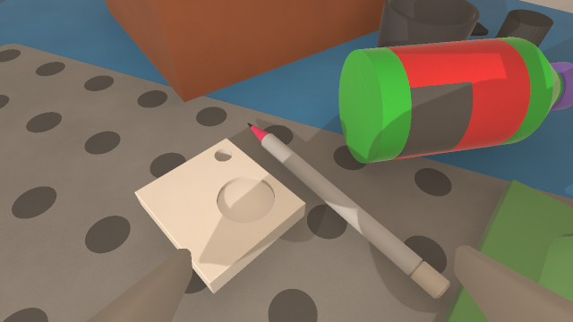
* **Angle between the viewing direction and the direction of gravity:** 42°
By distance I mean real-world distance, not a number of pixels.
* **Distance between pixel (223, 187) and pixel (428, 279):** 11 centimeters
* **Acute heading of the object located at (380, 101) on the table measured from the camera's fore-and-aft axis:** 77°
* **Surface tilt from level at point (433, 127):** 75°
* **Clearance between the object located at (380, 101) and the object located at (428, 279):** 2 centimeters
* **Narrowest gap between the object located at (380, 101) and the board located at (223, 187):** 4 centimeters
